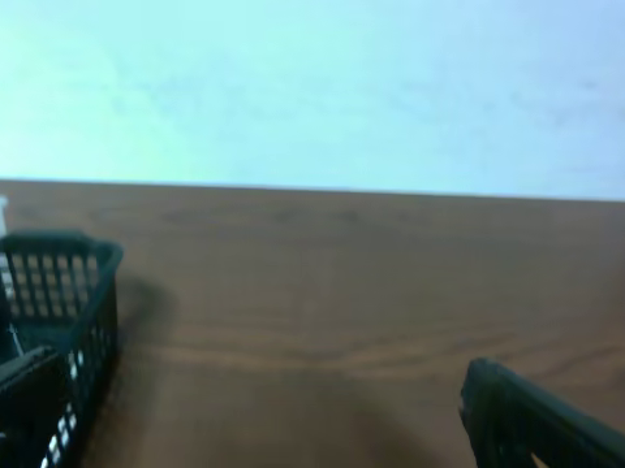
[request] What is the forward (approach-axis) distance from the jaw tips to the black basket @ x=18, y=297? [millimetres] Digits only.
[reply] 222
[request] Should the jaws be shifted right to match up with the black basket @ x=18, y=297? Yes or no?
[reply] no
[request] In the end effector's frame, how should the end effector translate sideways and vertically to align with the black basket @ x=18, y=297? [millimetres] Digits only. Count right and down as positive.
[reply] (-204, 123)
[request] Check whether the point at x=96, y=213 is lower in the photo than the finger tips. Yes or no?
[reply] no
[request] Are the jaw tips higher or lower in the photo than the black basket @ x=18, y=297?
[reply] lower
